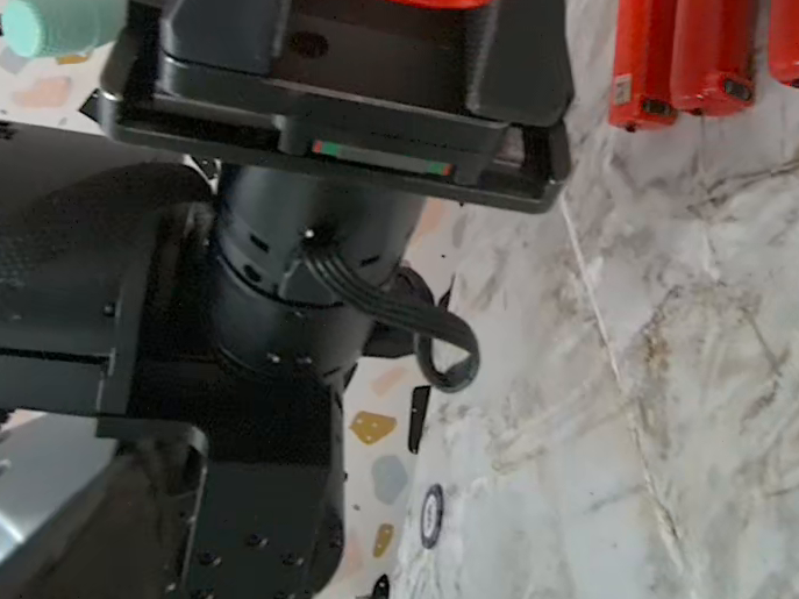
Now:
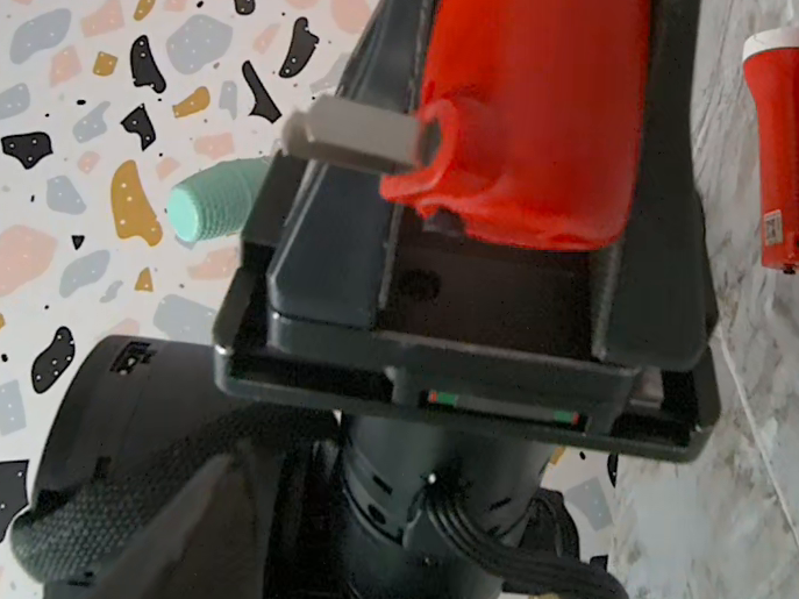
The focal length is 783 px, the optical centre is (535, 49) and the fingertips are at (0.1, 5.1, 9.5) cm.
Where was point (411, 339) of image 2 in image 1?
[301, 87]
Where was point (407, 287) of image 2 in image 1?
[297, 45]
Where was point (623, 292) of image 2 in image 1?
[497, 53]
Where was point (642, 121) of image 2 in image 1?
out of view
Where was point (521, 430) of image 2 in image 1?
[396, 182]
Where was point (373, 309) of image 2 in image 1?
[267, 56]
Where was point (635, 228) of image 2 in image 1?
out of view
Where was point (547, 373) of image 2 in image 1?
[425, 124]
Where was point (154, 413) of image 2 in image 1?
[18, 187]
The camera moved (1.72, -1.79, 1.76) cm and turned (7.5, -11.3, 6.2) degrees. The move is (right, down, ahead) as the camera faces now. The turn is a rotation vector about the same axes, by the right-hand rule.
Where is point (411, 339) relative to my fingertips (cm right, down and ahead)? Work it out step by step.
In image 1: (301, 87)
Lens distortion: small, but non-square pixels can throw off triangulation
Depth by eye ≈ 13.9 cm
Right of the camera ≈ -2.2 cm
Down from the camera ≈ 4.8 cm
From the fingertips = (right, down, depth) − fingertips = (-2.2, 4.8, 13.9) − (0.1, 5.1, 9.5) = (-2.3, -0.3, 4.4) cm
If I closed now, would that point be between the fingertips? no
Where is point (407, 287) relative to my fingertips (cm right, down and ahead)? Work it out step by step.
In image 1: (297, 45)
Lens distortion: small, but non-square pixels can throw off triangulation
Depth by eye ≈ 14.7 cm
Right of the camera ≈ -2.4 cm
Down from the camera ≈ 4.2 cm
From the fingertips = (right, down, depth) − fingertips = (-2.4, 4.2, 14.7) − (0.1, 5.1, 9.5) = (-2.5, -0.9, 5.2) cm
If I closed now, would that point be between the fingertips? no
